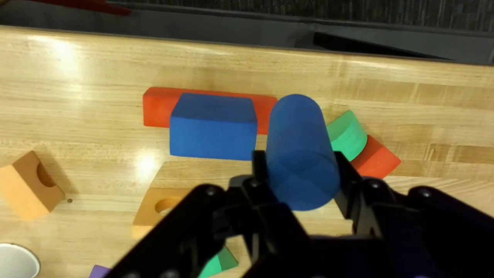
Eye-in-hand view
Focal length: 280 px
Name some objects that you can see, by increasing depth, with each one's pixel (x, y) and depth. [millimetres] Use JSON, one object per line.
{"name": "blue rectangular block", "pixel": [201, 126], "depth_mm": 236}
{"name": "long red block", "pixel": [159, 103], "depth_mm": 300}
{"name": "green half-cylinder block", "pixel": [346, 134], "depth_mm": 328}
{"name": "orange arch block", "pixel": [26, 186], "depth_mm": 337}
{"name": "orange arch block", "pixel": [375, 160], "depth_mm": 341}
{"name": "orange arch block", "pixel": [155, 200], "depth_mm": 364}

